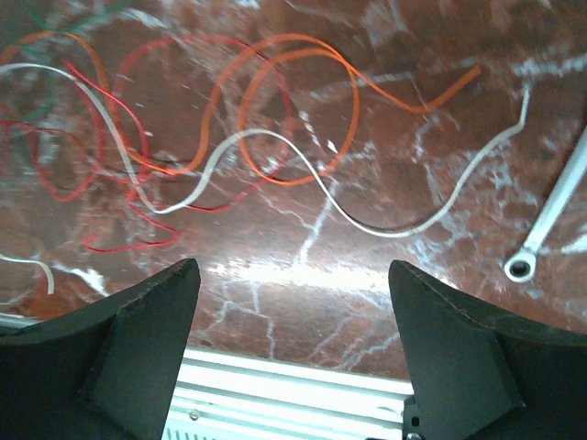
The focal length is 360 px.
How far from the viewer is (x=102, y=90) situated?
31.2 centimetres

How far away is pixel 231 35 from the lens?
26.9 cm

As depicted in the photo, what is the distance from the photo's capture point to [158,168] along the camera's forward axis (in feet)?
1.02

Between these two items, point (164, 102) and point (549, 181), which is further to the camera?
point (164, 102)

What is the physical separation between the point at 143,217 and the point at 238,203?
0.10 m

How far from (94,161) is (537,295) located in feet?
1.26

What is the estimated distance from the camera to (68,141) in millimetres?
336

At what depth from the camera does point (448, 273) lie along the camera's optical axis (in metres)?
0.27

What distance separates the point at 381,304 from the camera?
0.942ft

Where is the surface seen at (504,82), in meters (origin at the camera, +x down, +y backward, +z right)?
(-0.090, -0.228, 0.134)

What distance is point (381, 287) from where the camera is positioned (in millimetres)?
284

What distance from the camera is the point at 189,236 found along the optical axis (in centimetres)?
32.3

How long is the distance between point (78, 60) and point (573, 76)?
0.38 metres

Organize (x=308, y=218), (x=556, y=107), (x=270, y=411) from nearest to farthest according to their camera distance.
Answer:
(x=556, y=107) < (x=308, y=218) < (x=270, y=411)

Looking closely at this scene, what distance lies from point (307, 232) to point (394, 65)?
0.14 m

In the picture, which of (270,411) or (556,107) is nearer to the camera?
(556,107)

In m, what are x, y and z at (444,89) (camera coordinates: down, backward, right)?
(-0.089, -0.239, 0.099)

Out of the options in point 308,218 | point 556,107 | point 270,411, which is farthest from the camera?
point 270,411

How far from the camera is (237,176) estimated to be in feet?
0.97

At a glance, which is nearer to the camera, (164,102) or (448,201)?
(448,201)

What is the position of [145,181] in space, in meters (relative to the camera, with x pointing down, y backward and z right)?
(-0.037, -0.322, -0.135)

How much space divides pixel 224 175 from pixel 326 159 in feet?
0.29

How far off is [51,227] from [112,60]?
184mm
